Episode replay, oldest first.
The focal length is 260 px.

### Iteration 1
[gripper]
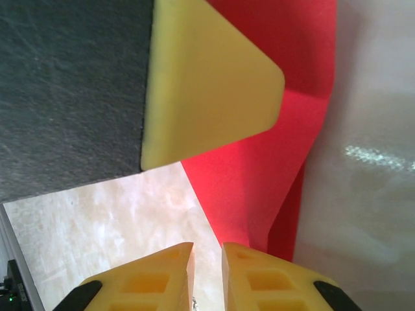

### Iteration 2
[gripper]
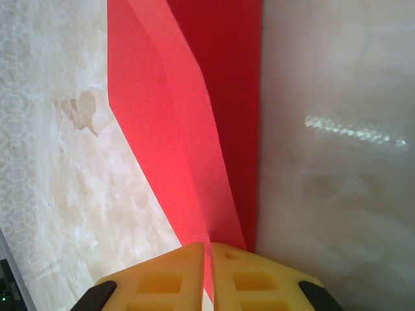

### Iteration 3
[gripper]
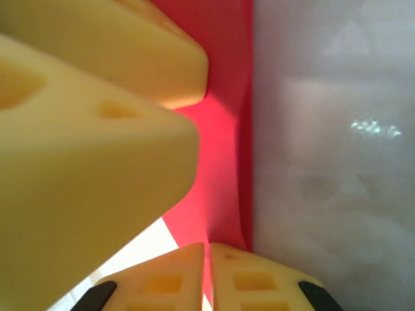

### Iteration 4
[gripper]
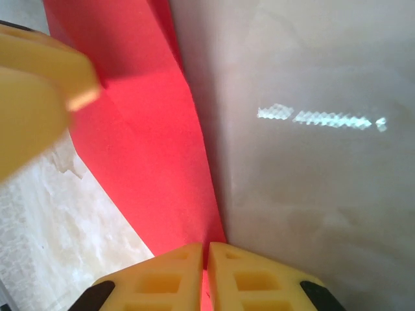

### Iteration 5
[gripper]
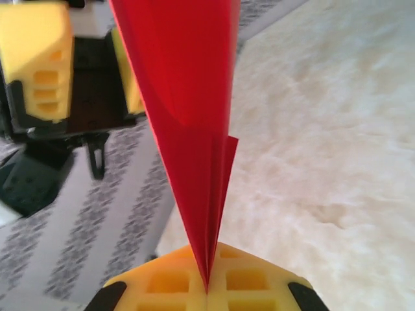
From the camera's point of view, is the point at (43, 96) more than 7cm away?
yes
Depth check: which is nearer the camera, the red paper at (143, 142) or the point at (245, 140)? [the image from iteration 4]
the point at (245, 140)
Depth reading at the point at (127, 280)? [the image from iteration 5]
~6.4cm
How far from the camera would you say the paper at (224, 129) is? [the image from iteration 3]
~7.9cm
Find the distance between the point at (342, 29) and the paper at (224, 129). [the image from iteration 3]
~3.9cm
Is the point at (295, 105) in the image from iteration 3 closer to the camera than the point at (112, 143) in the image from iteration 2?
yes
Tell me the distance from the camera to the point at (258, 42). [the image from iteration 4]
~6.7cm
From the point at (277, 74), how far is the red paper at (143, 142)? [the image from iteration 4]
~5.9cm
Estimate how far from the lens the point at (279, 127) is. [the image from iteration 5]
~45.0cm
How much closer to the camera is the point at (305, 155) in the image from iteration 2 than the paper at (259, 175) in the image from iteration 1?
3.0cm
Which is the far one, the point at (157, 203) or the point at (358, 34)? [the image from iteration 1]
the point at (157, 203)
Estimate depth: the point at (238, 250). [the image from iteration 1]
~8.2cm
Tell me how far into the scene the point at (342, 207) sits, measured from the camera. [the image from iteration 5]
~28.6cm
